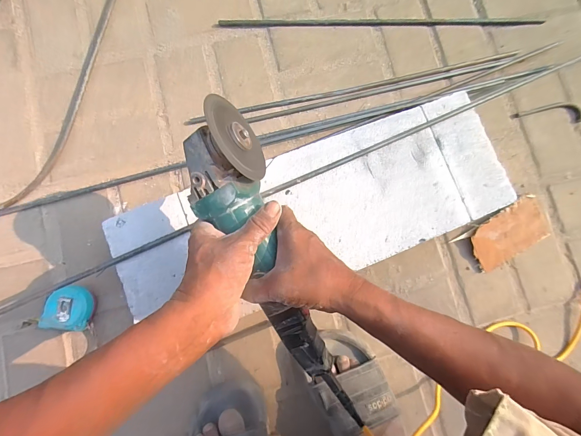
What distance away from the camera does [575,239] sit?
551 mm

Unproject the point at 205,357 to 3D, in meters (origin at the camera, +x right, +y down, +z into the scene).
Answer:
(-0.138, 0.229, 0.495)

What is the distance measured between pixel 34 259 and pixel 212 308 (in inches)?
17.02

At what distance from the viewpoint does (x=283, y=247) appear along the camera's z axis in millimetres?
307

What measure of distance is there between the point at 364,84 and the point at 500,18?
298 mm

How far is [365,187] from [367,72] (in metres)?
0.25

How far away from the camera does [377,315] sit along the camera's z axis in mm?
269

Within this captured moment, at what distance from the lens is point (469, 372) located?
10.00 inches

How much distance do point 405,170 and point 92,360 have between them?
44.5cm

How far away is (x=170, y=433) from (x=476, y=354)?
468 mm

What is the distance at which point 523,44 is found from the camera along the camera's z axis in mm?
575

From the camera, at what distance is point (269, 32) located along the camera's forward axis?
557 mm

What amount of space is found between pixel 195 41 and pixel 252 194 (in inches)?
15.57

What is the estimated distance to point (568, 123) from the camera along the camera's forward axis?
22.65 inches

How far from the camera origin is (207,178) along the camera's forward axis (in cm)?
30.0

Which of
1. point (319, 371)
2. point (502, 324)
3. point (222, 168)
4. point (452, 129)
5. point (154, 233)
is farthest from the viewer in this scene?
point (502, 324)

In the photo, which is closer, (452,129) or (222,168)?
(222,168)

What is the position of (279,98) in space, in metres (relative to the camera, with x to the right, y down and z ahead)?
(-0.019, -0.218, 0.550)

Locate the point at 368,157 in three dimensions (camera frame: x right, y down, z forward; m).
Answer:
(0.120, -0.094, 0.470)

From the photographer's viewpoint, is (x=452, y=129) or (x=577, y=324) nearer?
(x=452, y=129)

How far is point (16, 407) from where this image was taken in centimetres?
20.8

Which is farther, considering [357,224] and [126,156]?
[126,156]

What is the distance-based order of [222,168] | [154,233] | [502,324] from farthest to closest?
[502,324]
[154,233]
[222,168]
